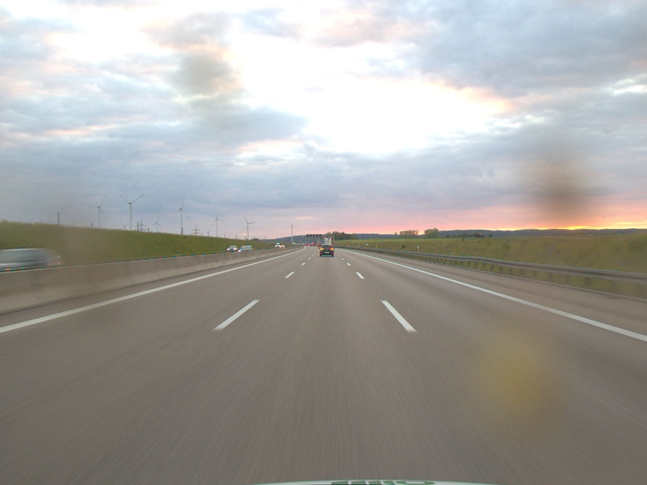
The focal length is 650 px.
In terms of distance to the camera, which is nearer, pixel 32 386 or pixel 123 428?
pixel 123 428

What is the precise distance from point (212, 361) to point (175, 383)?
1306 mm

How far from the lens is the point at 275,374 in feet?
25.6

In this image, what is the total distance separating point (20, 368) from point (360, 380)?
4231mm

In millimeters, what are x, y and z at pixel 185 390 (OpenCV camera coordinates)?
(-1471, 1504, 7026)

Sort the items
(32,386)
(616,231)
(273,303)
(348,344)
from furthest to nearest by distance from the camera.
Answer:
(616,231) > (273,303) > (348,344) > (32,386)

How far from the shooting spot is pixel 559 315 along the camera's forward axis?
1452cm

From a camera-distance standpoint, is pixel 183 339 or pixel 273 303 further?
pixel 273 303

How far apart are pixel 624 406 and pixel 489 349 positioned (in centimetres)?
351

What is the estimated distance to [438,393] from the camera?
6.79 metres

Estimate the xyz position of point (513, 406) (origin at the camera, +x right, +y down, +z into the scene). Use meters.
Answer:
(1.83, 1.51, 6.24)

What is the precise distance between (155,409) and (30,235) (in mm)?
71598

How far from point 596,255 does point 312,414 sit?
26.3 meters

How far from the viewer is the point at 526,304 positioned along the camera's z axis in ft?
56.5

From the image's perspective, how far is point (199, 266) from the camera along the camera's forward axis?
34686 millimetres

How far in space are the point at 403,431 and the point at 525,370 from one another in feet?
10.9

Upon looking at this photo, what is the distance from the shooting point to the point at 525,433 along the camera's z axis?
541cm

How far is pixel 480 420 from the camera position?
19.0 ft

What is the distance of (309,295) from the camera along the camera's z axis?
20006mm

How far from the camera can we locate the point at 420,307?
1619cm

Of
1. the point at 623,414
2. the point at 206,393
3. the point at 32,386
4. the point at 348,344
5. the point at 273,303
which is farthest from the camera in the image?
the point at 273,303

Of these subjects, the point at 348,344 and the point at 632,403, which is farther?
the point at 348,344

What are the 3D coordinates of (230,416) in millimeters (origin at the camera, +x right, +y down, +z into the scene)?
(-850, 1510, 6005)
